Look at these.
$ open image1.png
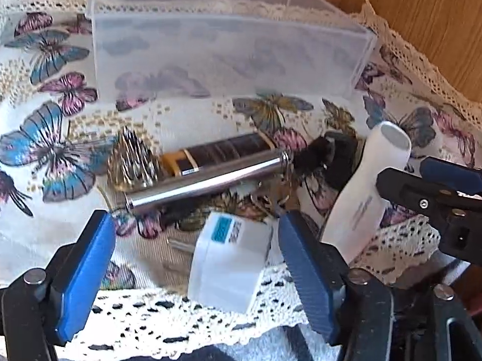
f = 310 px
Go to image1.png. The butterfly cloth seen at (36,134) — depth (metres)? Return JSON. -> {"answer_m": 0.192}
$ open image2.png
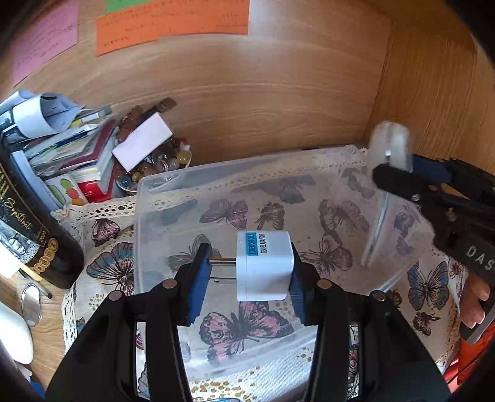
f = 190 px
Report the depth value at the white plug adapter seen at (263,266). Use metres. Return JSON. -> {"answer_m": 0.085}
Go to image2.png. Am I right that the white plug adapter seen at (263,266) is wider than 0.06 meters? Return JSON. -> {"answer": false}
